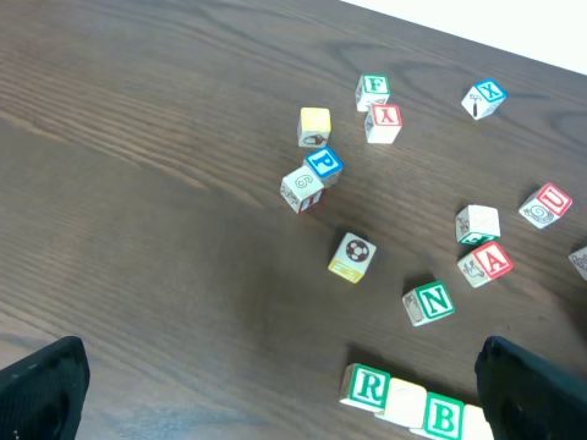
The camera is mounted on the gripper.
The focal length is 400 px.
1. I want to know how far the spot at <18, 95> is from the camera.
Roughly 16.7 inches.
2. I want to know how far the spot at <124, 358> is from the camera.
Roughly 12.7 inches.
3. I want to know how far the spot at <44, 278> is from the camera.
Roughly 13.5 inches.
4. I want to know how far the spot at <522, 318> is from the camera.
Roughly 15.1 inches.
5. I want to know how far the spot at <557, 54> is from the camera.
Roughly 21.2 inches.
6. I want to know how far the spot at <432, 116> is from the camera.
Roughly 18.9 inches.
